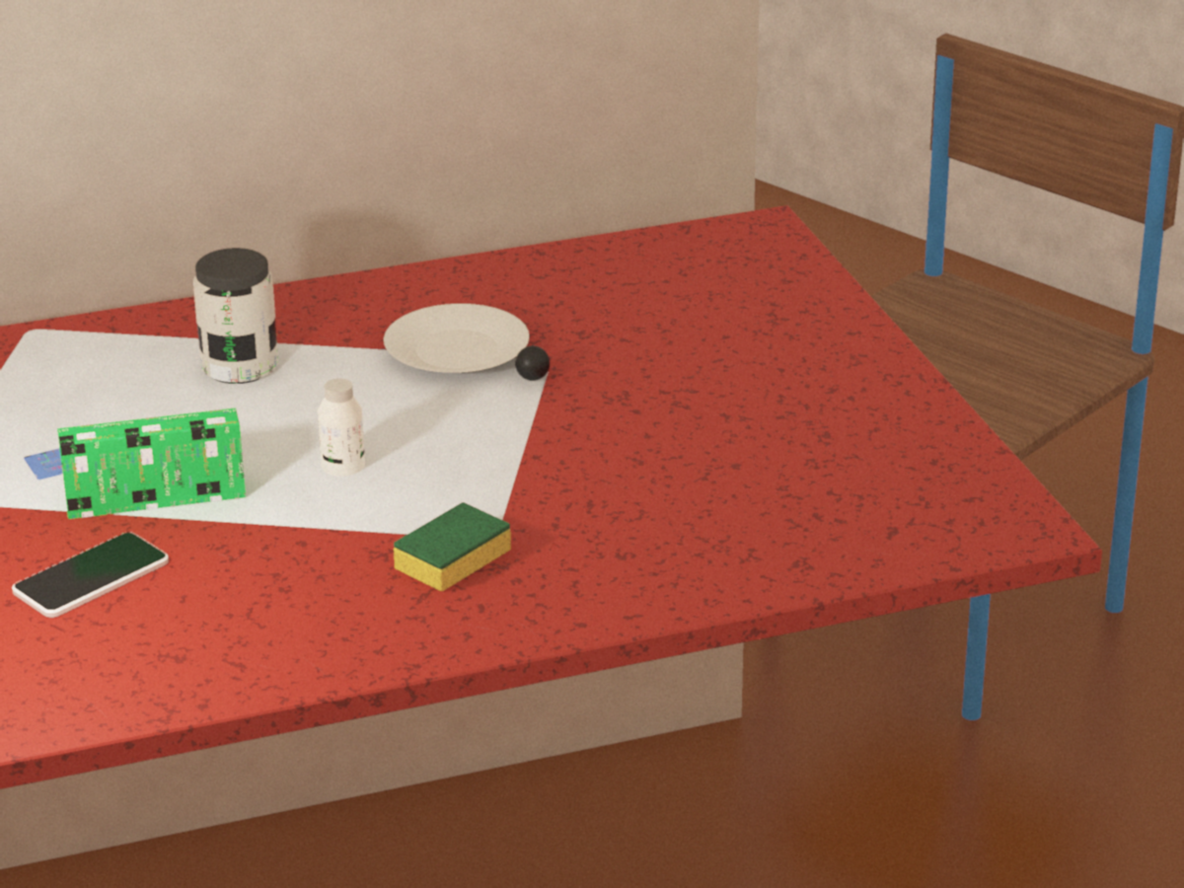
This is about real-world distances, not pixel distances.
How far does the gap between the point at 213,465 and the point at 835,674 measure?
5.065ft

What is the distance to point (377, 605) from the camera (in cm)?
274.6

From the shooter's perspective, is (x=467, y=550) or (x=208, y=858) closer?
(x=467, y=550)

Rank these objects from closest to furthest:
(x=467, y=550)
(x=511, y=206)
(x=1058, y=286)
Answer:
(x=467, y=550), (x=511, y=206), (x=1058, y=286)

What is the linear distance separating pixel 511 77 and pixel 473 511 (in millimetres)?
830

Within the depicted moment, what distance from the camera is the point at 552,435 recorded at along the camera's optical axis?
3030mm

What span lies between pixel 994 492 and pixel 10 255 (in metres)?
1.251

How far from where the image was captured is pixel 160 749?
2575 mm

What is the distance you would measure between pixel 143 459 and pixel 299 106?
2.267ft

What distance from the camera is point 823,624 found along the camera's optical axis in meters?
2.756

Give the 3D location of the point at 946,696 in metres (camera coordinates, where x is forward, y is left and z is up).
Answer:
(4.145, -0.530, -0.377)

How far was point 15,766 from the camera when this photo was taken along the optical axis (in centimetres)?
253.3

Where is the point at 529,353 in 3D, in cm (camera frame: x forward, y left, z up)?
(311.3, 7.0, 10.1)

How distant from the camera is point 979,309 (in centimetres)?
422.6

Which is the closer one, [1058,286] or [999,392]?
[999,392]

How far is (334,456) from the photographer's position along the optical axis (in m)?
2.947

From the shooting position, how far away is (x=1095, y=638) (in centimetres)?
427.2
